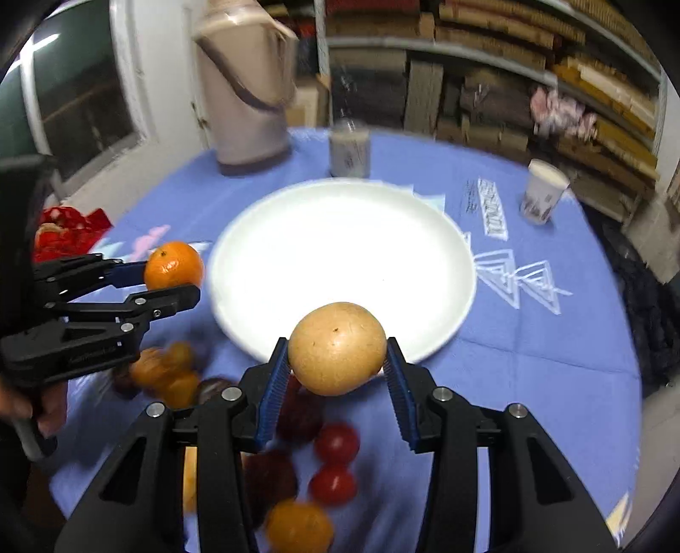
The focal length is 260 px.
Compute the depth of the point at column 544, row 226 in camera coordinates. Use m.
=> 0.317 metres from the camera.
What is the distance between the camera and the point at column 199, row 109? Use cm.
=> The point at column 199, row 109 sits about 112.8 centimetres away.
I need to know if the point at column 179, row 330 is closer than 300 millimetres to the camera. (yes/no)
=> yes
